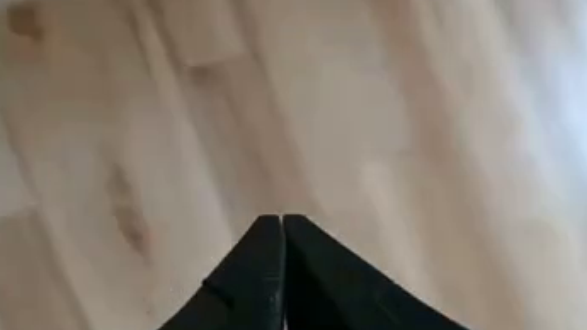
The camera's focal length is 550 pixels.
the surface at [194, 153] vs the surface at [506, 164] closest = the surface at [194, 153]
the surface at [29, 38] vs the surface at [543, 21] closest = the surface at [29, 38]
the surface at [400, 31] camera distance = 14 in
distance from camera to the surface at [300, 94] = 13 in
